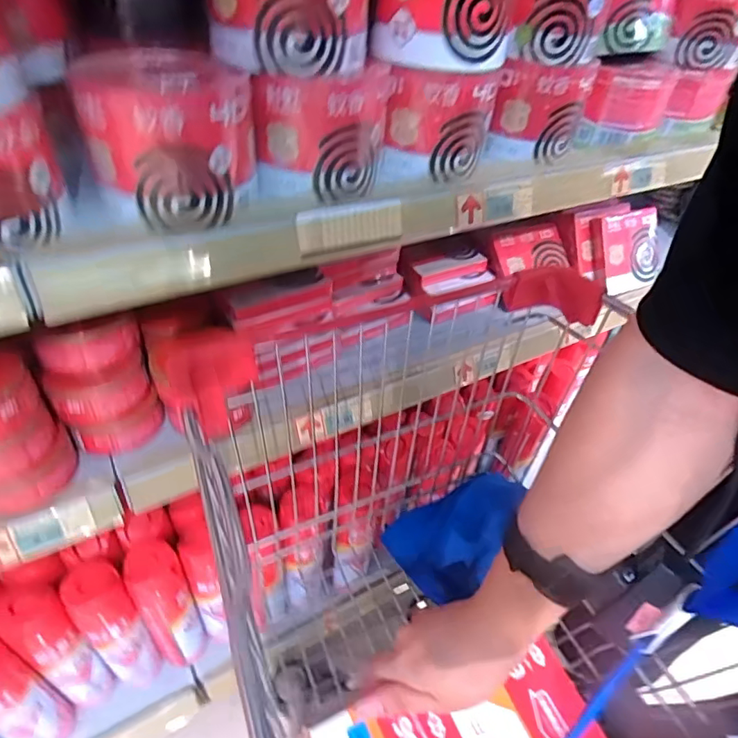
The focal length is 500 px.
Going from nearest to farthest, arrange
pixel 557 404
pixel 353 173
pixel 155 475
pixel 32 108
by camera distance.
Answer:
pixel 32 108, pixel 353 173, pixel 155 475, pixel 557 404

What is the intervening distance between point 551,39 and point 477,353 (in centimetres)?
38.9

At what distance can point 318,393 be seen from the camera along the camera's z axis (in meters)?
0.692

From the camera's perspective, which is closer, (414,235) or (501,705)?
(501,705)

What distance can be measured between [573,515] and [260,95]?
39.9cm

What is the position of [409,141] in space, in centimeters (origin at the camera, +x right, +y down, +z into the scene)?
(4.2, -23.3, 51.6)

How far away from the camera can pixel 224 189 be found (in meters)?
0.406

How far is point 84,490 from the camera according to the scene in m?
0.532

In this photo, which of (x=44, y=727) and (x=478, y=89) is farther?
(x=44, y=727)

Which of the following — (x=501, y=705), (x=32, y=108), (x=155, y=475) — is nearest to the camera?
(x=32, y=108)

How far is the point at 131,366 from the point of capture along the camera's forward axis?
0.544 m

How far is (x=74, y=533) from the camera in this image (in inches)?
20.93

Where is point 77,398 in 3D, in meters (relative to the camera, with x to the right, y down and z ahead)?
(-0.305, 0.031, 0.527)

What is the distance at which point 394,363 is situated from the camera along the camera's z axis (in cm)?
70.9

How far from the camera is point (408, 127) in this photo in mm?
506

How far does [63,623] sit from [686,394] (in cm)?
69.5

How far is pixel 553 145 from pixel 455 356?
29.6cm

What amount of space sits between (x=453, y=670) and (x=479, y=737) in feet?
0.227

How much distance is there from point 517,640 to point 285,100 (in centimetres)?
45.9

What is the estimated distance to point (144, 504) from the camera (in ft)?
1.853

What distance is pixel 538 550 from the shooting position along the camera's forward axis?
1.110 ft

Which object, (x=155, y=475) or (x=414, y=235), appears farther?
(x=155, y=475)

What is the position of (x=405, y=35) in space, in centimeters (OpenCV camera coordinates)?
(3.3, -30.2, 45.6)
